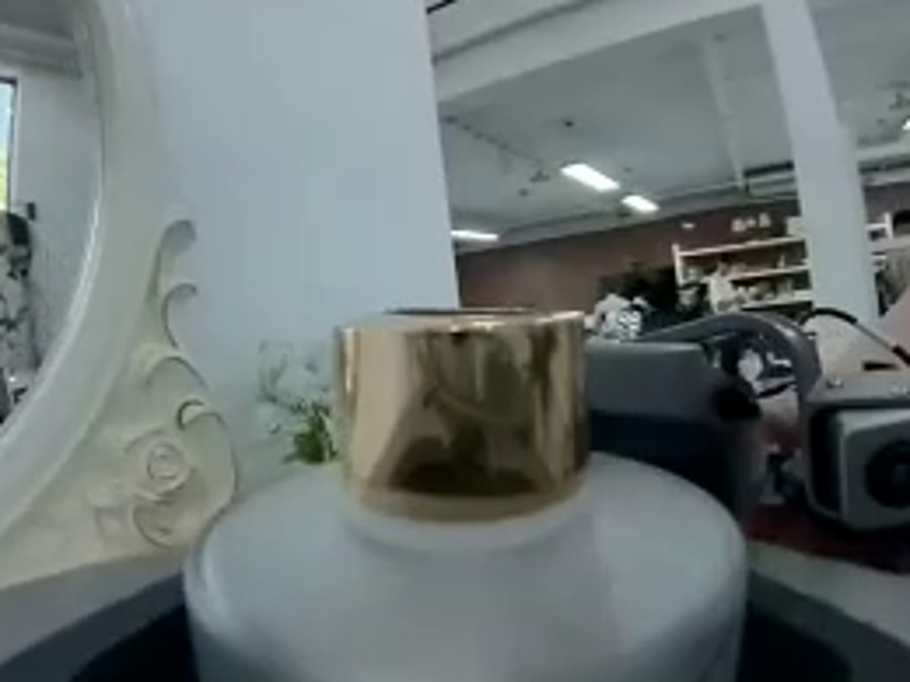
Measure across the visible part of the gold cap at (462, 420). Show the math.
Real span: about 3.1 cm
Edges: (462, 313), (462, 519)
Apparent span = 519 - 313 = 206 px
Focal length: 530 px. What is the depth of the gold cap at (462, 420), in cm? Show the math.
Distance = focal length * real span / apparent span = 530 * 3.1 / 206 = 8.0 cm
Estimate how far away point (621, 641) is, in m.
0.062
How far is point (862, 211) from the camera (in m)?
2.108
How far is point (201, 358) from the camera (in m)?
0.481
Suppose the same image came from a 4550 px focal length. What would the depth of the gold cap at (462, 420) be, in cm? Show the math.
Distance = focal length * real span / apparent span = 4550 * 3.1 / 206 = 68.5 cm
